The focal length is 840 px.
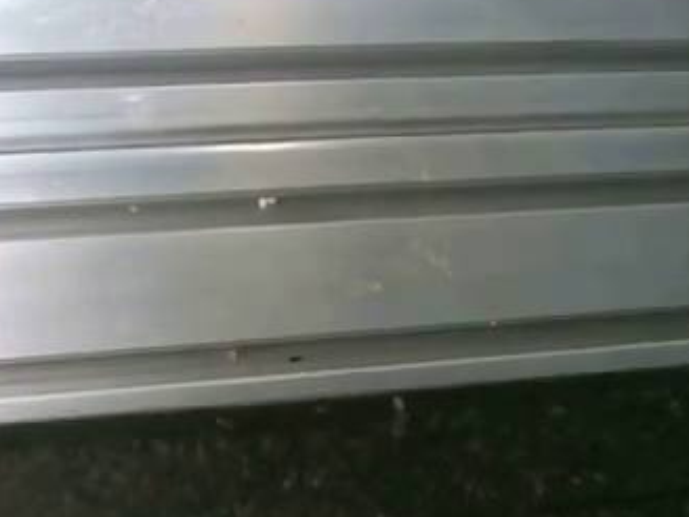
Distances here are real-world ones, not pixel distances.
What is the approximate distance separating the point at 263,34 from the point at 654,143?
0.12 metres

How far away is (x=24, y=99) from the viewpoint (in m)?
0.23

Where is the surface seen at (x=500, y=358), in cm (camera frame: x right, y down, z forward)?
(4.5, 2.9, 23.7)

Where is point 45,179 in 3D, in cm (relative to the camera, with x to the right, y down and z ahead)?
(-8.0, -2.1, 22.3)

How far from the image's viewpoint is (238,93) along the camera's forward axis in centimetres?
23.3

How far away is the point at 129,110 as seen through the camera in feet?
0.75

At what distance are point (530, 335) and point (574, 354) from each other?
0.046ft

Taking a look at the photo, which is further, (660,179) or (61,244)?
(660,179)

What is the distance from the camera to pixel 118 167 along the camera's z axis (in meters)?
0.23

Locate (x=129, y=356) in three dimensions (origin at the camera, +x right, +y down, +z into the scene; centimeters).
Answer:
(-5.8, 2.6, 22.3)

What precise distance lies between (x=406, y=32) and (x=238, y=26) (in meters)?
0.05

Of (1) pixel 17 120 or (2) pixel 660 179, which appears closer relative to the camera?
(1) pixel 17 120

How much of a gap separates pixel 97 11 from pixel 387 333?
0.12 metres

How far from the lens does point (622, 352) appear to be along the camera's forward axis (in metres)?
0.24

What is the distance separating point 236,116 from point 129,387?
3.12 inches

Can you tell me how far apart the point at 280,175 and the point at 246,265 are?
2.7 centimetres

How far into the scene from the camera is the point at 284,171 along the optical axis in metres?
0.23

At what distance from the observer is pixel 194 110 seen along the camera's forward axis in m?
0.23

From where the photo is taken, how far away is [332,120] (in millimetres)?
236

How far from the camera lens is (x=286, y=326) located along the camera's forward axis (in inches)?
9.02
